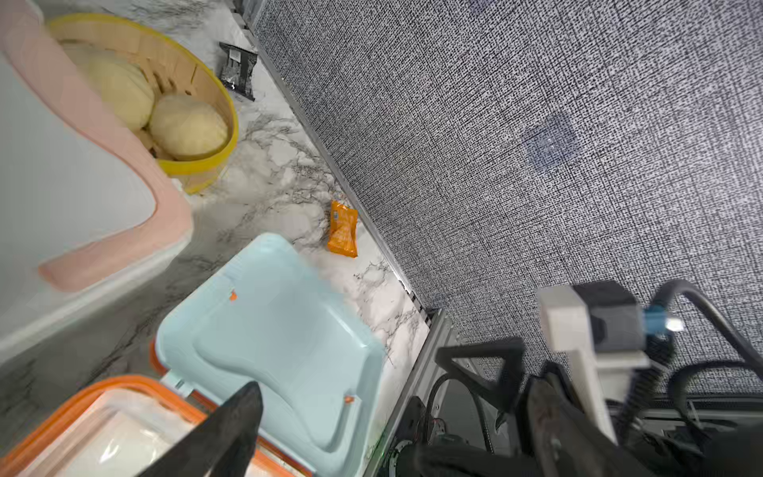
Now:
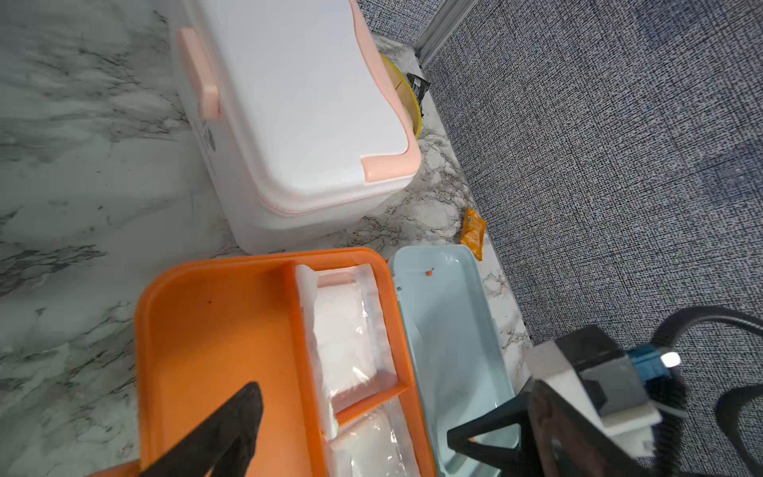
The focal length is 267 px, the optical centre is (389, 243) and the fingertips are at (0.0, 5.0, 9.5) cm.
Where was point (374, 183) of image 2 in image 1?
[85, 289]
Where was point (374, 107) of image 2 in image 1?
[74, 168]
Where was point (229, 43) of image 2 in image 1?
out of view
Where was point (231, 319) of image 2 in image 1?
out of view
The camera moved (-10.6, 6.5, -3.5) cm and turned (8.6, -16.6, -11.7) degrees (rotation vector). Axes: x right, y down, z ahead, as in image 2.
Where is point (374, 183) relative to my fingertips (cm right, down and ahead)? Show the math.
In image 1: (85, 289)
Lens distortion: small
Corrected for the turn = (85, 289) rotated by (-8.6, 16.6, 11.7) degrees = (212, 273)
Parallax in x = 212 - 374 = -162 px
Pixels from centre = 212 - 389 = -177 px
Depth = (focal length * move right - pixels from centre * move ahead) / parallax = (267 * (-10.6) - (-177) * (-3.5)) / (-162) = (-2830.2 - 619.5) / (-162) = -3449.7 / (-162) = 21.3 cm
Right of the camera: about -1.2 cm
Down from the camera: about -4.5 cm
From the fingertips = (right, down, depth) - fingertips = (-1.2, -4.5, 21.3) - (0.0, 5.0, 9.5) = (-1.2, -9.5, 11.8) cm
Between the fingers? no
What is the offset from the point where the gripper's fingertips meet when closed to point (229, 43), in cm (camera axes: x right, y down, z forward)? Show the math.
In image 1: out of view, so can't triangulate
Estimated depth: about 16.9 cm
Right of the camera: about -10.2 cm
Down from the camera: about -11.9 cm
From the fingertips = (right, down, depth) - fingertips = (-10.2, -11.9, 16.9) - (0.0, 5.0, 9.5) = (-10.2, -16.9, 7.4) cm
Between the fingers? no
